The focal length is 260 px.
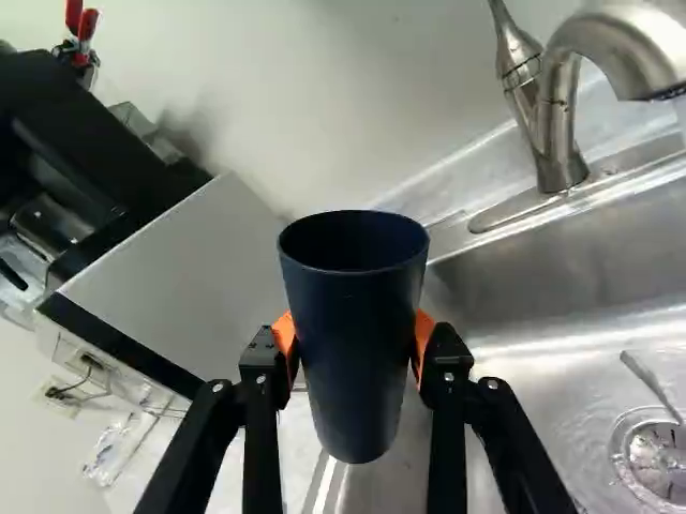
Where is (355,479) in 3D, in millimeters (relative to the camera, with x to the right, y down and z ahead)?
(4, 261, 314)

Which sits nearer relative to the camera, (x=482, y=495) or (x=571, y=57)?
(x=571, y=57)

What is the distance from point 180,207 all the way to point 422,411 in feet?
1.607

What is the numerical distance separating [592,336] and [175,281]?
0.630m

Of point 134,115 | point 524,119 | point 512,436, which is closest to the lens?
point 512,436

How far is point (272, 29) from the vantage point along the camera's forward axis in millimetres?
403

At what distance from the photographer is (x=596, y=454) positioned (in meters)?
0.303

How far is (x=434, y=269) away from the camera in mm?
434

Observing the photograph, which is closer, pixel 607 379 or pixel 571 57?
pixel 571 57

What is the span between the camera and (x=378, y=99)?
429 millimetres

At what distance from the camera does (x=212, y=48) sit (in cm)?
44.5

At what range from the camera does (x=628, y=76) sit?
0.430 feet

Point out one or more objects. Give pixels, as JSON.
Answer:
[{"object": "dark blue cup", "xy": [356, 353]}]

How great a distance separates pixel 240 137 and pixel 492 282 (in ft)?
1.877

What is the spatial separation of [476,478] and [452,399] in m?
0.363

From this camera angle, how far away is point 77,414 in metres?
0.689

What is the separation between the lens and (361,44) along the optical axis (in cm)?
38.6

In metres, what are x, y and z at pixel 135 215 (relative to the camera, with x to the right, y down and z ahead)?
(-0.340, -0.082, 0.398)
